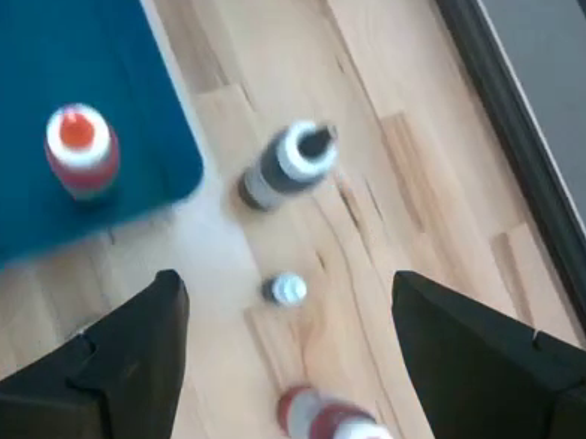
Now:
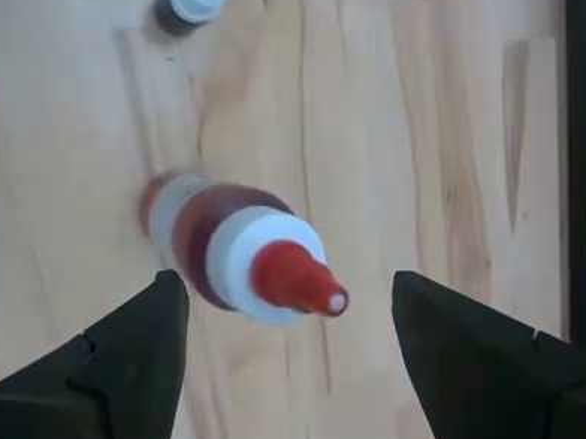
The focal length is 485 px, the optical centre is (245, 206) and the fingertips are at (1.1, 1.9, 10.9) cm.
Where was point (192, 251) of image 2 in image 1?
out of view
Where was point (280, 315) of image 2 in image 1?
out of view
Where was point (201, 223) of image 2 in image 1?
[325, 431]
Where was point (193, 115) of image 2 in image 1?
[297, 349]
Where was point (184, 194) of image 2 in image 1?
[310, 412]
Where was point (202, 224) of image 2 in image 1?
[326, 432]
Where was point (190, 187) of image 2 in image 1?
[311, 407]
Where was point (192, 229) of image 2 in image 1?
[321, 436]
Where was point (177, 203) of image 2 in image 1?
[306, 418]
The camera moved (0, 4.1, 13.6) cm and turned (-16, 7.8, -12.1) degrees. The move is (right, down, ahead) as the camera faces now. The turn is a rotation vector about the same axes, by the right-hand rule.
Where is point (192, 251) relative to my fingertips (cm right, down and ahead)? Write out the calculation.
In image 1: out of view, so can't triangulate
Depth by eye ≈ 12.9 cm
Right of the camera = (x − centre x) × depth ÷ focal length = (192 − 245) × 12.9 ÷ 485 = -1.4 cm
Down from the camera = (y − centre y) × depth ÷ focal length = (251 − 206) × 12.9 ÷ 485 = 1.2 cm
From the fingertips = (right, down, depth) − fingertips = (-1.4, 1.2, 12.9) − (1.1, 1.9, 10.9) = (-2.5, -0.7, 2.0) cm
Would the fingertips close on that exact spot? no
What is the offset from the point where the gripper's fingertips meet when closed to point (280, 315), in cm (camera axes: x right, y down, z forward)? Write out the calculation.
In image 1: out of view, so can't triangulate
Depth by eye ≈ 11.4 cm
Right of the camera = (x − centre x) × depth ÷ focal length = (280 − 245) × 11.4 ÷ 485 = 0.8 cm
Down from the camera = (y − centre y) × depth ÷ focal length = (315 − 206) × 11.4 ÷ 485 = 2.6 cm
From the fingertips = (right, down, depth) − fingertips = (0.8, 2.6, 11.4) − (1.1, 1.9, 10.9) = (-0.3, 0.7, 0.5) cm
Would the fingertips close on that exact spot? yes
